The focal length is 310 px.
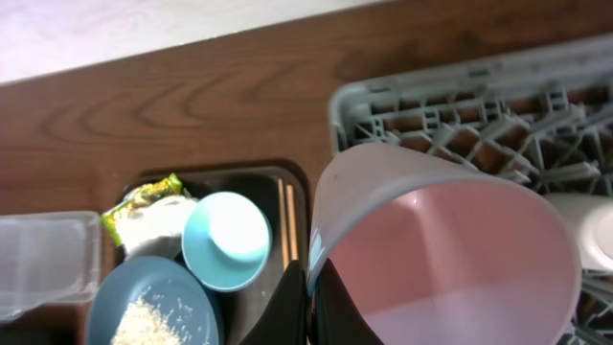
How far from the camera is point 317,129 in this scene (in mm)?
431

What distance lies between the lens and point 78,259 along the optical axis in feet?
1.614

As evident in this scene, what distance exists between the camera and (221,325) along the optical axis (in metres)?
0.390

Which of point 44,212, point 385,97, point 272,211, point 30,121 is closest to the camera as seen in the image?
point 385,97

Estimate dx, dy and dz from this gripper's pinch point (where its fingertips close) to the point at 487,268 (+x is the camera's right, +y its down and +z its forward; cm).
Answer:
(7.6, 0.5, 3.2)

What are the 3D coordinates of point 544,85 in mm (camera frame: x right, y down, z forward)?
(258, -91, 330)

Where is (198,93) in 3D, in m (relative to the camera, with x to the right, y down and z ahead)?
(-0.164, -0.121, 0.486)

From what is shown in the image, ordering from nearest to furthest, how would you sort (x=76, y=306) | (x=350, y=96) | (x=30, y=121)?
1. (x=350, y=96)
2. (x=76, y=306)
3. (x=30, y=121)

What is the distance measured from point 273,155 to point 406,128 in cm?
18.2

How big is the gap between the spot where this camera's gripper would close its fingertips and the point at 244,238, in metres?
0.348

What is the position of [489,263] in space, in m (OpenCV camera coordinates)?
(0.077, 0.038, 0.127)

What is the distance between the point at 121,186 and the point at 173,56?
228mm

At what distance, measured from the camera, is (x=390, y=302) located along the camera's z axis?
0.141 m

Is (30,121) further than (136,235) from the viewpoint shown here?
Yes

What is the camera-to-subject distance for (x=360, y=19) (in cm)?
43.9

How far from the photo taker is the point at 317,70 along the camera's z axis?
445 mm

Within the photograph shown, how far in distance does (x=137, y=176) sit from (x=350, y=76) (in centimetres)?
36.3

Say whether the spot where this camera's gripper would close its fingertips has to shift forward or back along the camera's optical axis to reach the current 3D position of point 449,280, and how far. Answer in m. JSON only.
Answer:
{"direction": "forward", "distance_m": 0.043}

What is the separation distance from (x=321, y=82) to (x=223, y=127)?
0.523 feet

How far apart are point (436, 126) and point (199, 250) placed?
344 millimetres

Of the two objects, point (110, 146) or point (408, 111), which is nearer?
point (408, 111)

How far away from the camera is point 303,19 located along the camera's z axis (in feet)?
1.507

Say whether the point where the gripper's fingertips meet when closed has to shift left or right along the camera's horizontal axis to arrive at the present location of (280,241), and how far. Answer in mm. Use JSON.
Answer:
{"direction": "left", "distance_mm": 31}

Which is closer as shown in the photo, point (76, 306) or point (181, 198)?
point (181, 198)

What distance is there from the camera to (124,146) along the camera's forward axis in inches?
19.92

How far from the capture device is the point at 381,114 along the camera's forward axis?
39.1 cm

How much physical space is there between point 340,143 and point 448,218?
187 mm
